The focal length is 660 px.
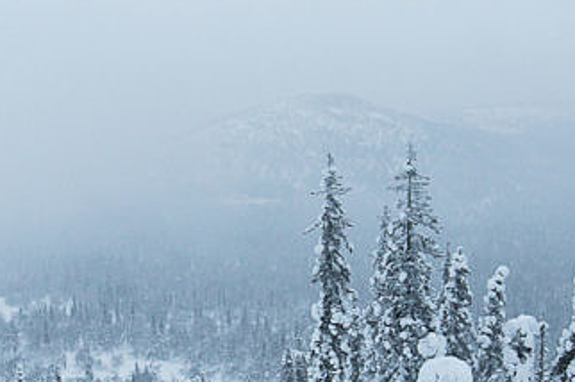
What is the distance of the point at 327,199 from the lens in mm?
23014

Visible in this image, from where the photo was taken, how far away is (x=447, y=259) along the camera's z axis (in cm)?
2500

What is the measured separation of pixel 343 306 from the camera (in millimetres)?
23456

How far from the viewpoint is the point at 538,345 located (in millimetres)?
25660

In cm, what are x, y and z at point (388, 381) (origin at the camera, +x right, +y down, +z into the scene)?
(370, 688, 2291)

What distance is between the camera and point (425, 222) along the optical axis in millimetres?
22419

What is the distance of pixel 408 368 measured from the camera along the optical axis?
2231 cm

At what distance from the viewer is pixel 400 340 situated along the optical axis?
880 inches

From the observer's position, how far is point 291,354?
40.4 meters

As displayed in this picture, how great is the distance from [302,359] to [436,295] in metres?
21.4

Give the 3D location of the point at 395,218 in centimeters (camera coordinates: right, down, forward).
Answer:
(381, 101, 2261)

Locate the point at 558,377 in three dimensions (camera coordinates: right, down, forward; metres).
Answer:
(9.93, 6.81, 22.88)

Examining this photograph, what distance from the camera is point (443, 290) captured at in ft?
81.0
